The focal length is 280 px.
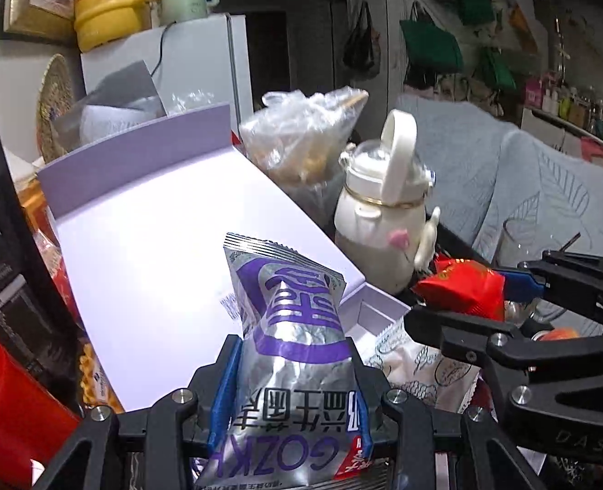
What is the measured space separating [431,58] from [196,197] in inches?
70.35

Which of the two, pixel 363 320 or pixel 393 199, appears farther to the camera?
pixel 363 320

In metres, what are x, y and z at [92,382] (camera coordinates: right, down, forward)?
(-0.180, 0.114, 0.169)

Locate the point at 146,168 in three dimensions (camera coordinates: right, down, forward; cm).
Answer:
(-15.9, -8.3, 25.2)

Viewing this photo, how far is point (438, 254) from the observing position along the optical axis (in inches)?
14.91

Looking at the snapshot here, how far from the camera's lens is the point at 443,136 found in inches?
26.70

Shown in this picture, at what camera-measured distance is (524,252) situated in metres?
0.204

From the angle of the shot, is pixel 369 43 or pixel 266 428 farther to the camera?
pixel 369 43

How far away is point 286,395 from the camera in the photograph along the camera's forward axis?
6.4 centimetres

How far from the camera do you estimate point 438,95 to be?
1.564 m

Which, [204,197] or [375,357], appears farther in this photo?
[204,197]

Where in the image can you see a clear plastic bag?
(301, 139)

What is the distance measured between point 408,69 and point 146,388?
1978 mm

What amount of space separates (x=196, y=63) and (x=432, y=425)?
90.2cm

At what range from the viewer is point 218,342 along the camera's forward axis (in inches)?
7.14

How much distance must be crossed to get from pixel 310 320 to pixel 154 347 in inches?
5.49

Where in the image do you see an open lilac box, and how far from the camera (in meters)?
[160,244], 0.214 meters

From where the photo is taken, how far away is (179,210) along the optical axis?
24.0cm

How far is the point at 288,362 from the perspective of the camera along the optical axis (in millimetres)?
70
